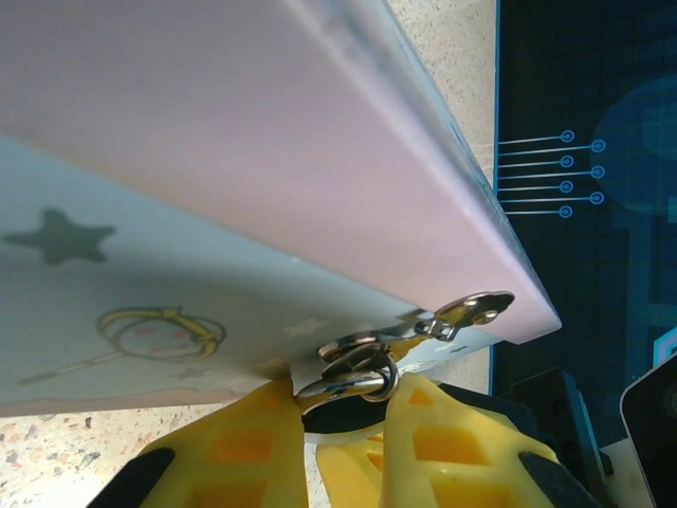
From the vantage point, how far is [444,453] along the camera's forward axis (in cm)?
7.2

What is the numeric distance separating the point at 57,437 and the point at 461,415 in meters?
0.121

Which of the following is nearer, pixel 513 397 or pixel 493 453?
pixel 493 453

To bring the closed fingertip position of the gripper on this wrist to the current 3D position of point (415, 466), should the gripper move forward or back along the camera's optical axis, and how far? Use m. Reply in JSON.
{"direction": "back", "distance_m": 0.034}

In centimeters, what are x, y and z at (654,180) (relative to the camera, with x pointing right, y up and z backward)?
(42.5, 9.8, -54.8)

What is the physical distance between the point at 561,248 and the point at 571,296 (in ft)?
0.240

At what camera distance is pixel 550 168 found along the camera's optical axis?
617 mm

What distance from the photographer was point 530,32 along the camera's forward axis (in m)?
0.630

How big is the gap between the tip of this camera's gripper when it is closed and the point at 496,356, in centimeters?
63.4

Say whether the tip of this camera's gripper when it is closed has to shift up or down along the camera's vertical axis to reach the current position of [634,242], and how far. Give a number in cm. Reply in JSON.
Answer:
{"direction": "up", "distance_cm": 4.9}

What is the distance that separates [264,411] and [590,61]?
0.705 meters

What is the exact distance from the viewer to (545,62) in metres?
0.619

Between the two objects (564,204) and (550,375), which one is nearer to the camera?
(550,375)

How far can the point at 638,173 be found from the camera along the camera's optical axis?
55.8 cm

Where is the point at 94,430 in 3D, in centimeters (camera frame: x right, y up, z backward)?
(-7.9, -5.7, -13.3)

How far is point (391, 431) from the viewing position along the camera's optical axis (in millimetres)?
69

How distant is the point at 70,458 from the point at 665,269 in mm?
666

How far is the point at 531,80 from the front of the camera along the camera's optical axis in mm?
631

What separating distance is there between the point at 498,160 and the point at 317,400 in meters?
0.654

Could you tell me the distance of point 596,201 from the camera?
58.5 centimetres

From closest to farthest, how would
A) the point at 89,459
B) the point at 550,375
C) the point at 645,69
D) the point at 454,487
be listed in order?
the point at 454,487
the point at 89,459
the point at 550,375
the point at 645,69

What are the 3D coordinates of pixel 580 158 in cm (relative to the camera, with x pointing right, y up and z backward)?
(35.3, 13.9, -59.5)

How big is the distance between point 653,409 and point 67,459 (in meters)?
0.178

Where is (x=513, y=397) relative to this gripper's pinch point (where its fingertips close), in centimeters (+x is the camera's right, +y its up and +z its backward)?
(7.2, -2.6, -7.8)

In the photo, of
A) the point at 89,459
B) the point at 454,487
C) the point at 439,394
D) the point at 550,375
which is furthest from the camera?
the point at 550,375

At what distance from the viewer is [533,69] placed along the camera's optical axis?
62.9 cm

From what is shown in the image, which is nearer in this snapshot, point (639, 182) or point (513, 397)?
point (513, 397)
